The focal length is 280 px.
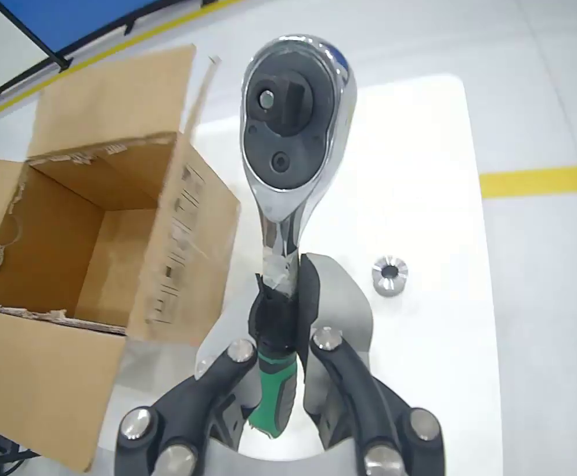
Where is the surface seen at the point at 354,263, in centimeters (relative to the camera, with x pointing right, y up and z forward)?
(8.7, -4.1, 37.4)

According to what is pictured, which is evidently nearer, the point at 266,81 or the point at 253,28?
the point at 266,81

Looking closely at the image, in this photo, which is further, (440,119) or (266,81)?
(440,119)

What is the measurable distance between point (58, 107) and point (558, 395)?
1247 millimetres

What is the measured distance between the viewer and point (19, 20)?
207.0 centimetres

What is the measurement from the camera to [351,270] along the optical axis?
372 millimetres

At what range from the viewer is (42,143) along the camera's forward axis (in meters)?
0.430

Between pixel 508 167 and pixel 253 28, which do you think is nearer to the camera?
pixel 508 167

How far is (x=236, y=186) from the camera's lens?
1.613 feet

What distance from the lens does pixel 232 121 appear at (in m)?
0.559

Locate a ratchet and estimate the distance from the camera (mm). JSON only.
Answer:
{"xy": [293, 124], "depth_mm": 83}

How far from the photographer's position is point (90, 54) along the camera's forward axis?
233.0 cm

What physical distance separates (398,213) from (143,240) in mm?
422

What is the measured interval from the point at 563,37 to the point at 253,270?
1.648 meters

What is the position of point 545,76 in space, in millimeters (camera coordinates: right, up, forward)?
(1008, 638, 1066)

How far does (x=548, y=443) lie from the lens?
0.622 meters

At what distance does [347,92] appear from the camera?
0.083 meters

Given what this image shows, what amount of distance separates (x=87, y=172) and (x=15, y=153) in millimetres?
2461
